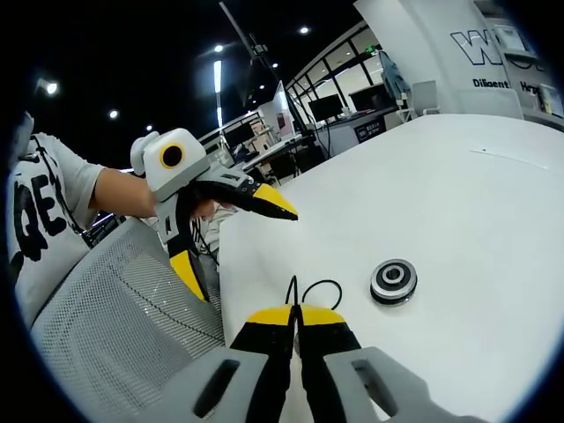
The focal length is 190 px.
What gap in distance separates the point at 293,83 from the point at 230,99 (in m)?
1.676

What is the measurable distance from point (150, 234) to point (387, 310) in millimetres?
347

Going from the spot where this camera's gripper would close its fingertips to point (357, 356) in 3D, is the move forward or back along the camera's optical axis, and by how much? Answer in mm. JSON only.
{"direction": "back", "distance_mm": 76}

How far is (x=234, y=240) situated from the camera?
0.400 metres

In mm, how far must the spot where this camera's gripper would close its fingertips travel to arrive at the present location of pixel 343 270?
88

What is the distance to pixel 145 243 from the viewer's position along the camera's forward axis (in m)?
0.232

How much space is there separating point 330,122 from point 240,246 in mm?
2610

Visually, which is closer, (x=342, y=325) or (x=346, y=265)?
(x=342, y=325)

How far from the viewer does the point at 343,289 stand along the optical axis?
0.570ft

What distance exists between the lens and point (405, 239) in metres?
0.186

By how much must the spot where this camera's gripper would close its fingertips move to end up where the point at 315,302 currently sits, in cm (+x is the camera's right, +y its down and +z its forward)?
(2.1, 2.5, 4.9)

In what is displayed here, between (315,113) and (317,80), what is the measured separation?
89.50 inches

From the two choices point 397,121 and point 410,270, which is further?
point 397,121

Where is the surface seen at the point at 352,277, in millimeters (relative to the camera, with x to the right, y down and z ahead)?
(65, 63, 182)

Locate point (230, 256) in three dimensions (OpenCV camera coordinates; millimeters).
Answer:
(-117, 77, 347)

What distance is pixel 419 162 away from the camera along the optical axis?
32.6 cm

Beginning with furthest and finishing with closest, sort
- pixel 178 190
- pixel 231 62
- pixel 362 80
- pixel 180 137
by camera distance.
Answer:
pixel 362 80
pixel 231 62
pixel 178 190
pixel 180 137

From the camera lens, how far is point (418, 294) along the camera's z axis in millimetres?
125

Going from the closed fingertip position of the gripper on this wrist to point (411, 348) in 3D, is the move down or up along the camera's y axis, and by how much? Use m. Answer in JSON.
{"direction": "down", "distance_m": 0.035}

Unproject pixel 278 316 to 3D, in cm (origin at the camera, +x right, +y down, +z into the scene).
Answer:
(-0.6, 5.0, 8.5)

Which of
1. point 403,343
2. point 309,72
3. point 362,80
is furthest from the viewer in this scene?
point 309,72

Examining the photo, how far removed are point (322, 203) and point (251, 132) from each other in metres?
3.397

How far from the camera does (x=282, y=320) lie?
0.268 feet

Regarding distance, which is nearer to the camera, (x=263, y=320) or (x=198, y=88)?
(x=263, y=320)

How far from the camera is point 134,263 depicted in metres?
0.191

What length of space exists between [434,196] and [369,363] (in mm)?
267

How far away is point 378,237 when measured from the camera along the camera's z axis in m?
0.212
